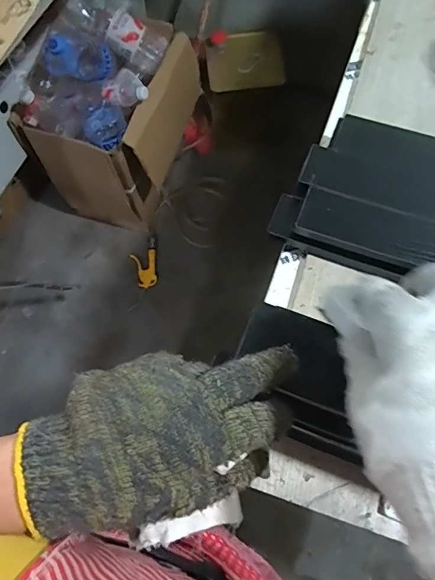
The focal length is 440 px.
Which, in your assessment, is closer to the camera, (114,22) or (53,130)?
(114,22)

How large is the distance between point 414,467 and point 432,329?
6.0 centimetres

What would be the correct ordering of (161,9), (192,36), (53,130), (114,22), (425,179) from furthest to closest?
1. (161,9)
2. (192,36)
3. (53,130)
4. (114,22)
5. (425,179)

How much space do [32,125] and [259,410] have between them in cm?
116.3

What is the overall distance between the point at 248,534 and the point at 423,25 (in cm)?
120.2

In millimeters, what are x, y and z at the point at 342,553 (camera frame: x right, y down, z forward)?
(329, 692, 1145)

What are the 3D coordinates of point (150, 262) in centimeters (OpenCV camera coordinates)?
(-22.8, -9.3, 147.9)

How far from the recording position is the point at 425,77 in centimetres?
58.5

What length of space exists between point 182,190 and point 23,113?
1.964 feet

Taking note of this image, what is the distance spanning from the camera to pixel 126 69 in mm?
1197

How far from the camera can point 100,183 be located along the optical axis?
1397mm

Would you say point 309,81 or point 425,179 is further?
point 309,81

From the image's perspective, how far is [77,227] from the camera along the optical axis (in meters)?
1.526

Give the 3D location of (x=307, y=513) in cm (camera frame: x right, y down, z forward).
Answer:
(23.9, 59.8, 116.4)

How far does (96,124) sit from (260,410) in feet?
3.492

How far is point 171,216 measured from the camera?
1575mm

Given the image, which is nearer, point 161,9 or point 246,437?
point 246,437

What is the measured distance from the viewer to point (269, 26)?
1.405m

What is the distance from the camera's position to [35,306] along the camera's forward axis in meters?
1.469

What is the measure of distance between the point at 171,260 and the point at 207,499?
1.307 m

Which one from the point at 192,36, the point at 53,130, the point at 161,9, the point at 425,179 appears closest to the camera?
the point at 425,179

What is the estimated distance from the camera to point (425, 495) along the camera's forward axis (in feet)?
0.587

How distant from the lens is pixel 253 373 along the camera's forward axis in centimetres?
26.5
